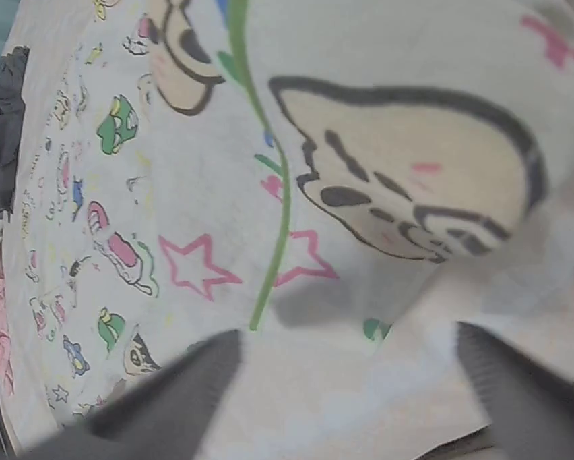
Question: Would you say the spot at pixel column 36, row 295 or the spot at pixel column 71, row 171 is farther from the camera?
Answer: The spot at pixel column 36, row 295, I'd say.

Question: Check whether the distance from the camera to the spot at pixel column 89, row 281 exceeds 10 centimeters.
Answer: yes

Question: what is distance of the spot at pixel column 98, row 119 to the camera
Answer: Approximately 26.0 centimeters.

Question: Now determine: the spot at pixel column 116, row 139 or the spot at pixel column 39, row 295, which is farther from the camera?
Answer: Looks like the spot at pixel column 39, row 295.

Question: Work out how far the spot at pixel column 405, row 398 is from the camera's viewpoint.
Answer: Somewhere near 12.7 centimeters.

